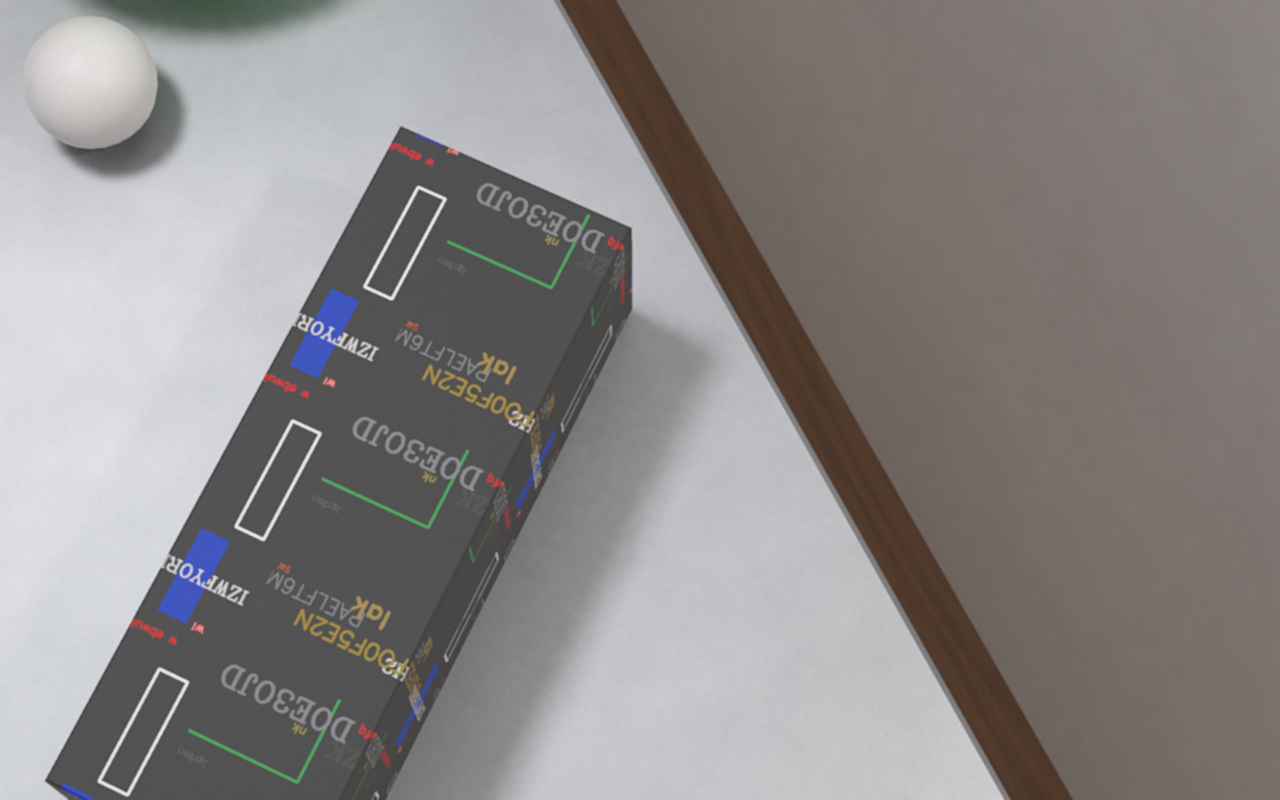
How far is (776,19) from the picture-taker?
58.75 inches

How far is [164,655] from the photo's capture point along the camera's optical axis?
690 millimetres

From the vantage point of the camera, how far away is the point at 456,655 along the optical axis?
2.480 ft

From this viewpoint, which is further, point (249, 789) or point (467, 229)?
point (467, 229)

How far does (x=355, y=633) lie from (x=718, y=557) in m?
0.125

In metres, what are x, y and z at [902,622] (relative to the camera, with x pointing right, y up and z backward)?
(0.076, -0.065, -0.763)

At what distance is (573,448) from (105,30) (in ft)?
0.613

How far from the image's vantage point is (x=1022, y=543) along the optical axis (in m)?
1.520

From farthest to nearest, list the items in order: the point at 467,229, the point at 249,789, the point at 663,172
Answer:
the point at 663,172 → the point at 467,229 → the point at 249,789

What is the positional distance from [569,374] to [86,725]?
0.163m

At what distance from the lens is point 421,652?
27.49 inches

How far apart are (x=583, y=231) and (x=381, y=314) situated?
0.198ft

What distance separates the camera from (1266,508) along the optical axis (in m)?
1.120

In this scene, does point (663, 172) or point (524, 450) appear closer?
point (524, 450)

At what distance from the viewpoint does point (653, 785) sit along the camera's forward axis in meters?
0.748

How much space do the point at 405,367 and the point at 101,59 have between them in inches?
5.72

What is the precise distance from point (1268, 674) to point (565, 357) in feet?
1.994

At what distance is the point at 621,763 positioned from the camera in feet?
2.461

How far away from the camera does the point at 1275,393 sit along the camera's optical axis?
1050mm

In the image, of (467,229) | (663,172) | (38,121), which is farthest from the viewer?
(663,172)

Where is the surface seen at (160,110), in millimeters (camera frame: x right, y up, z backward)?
(-149, 90, -812)

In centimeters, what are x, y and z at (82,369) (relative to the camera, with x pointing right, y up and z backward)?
(-16.7, 0.9, -78.6)

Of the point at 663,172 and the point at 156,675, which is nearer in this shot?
the point at 156,675
